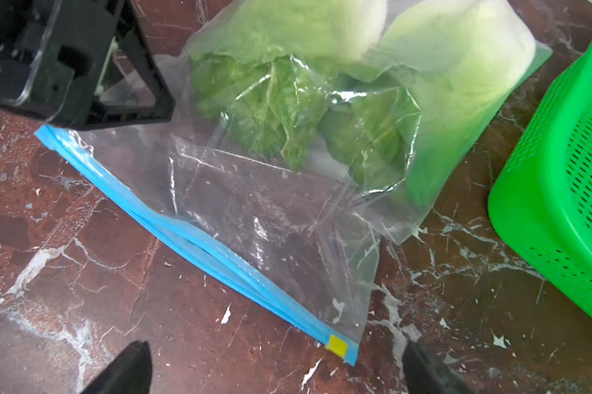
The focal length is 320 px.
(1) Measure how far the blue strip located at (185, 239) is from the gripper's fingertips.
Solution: Something like 6.2 inches.
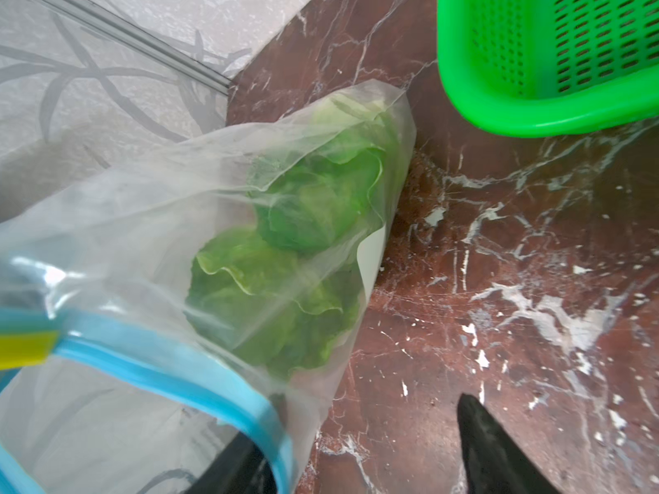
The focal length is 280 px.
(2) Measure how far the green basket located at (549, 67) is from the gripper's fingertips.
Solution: Something like 9.9 inches.
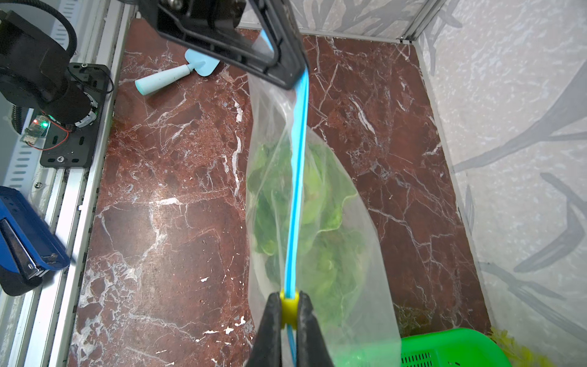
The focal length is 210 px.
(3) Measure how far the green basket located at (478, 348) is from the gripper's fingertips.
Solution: Something like 14.4 inches.
